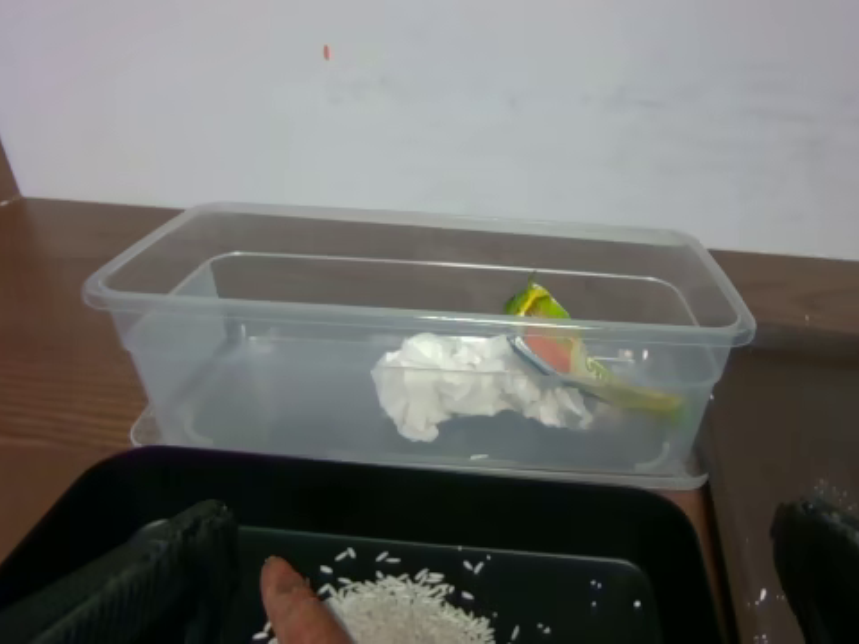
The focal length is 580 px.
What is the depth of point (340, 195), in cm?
63.0
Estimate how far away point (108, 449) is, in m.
0.329
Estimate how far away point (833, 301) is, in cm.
53.0
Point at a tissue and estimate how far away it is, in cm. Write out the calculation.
Position in the image: (450, 376)
Edge pixels: (375, 391), (545, 377)
Size in the image = √((545 - 375)² + (391 - 377)²) = 171 px
True size ≈ 8.9 cm
Distance = focal length · true size / size in the image = 580 · 8.9 / 171 = 30.2 cm
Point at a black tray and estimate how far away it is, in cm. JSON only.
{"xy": [593, 551], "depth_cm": 28.0}
